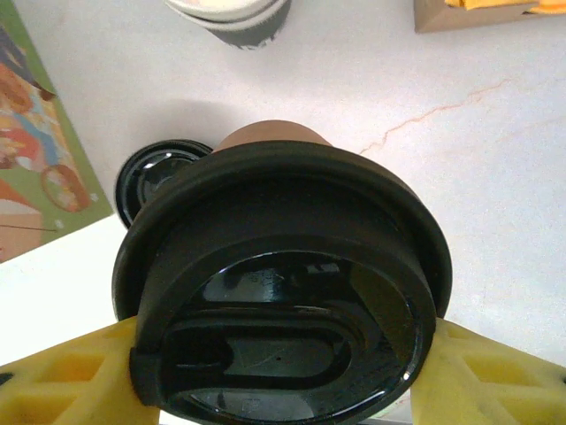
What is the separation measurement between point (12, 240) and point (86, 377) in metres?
0.199

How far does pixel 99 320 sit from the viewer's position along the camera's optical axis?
0.344m

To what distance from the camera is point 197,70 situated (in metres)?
0.288

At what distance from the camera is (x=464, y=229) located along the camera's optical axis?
0.310 metres

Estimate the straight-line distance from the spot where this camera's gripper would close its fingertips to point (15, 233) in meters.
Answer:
0.209

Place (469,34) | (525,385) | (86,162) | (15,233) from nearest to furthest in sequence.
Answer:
(525,385)
(15,233)
(469,34)
(86,162)

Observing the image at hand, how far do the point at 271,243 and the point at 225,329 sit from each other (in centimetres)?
2.4

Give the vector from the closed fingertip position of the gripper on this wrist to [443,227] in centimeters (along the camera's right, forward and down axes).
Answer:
(14.4, 21.6, -2.1)

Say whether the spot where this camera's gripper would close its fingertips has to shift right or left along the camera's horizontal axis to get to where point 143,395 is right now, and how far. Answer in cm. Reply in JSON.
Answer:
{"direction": "left", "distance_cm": 3.3}

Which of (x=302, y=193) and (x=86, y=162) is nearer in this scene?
(x=302, y=193)

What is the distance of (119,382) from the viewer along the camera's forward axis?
71 millimetres

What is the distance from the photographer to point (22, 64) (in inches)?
10.72

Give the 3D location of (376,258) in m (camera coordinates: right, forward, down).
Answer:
(0.018, 0.067, 0.009)

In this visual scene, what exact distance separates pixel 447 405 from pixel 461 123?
271 millimetres

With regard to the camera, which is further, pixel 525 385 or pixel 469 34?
pixel 469 34

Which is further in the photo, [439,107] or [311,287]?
[439,107]

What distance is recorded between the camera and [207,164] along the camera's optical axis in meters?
0.074

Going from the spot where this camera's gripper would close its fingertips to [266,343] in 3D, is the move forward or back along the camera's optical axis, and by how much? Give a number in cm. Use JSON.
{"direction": "back", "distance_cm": 1.8}

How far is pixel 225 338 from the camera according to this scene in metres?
0.075

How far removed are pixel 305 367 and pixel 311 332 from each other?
0.011 metres

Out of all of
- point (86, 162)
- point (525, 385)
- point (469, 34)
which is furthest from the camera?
point (86, 162)

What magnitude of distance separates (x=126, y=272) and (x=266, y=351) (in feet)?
0.125

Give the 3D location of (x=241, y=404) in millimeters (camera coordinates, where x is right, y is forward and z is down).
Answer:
(-10, 85, 47)

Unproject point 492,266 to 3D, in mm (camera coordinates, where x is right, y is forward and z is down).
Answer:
(193, 316, 49)

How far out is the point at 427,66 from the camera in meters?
0.281

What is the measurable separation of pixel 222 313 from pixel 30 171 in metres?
0.245

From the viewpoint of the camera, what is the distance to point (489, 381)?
0.068 m
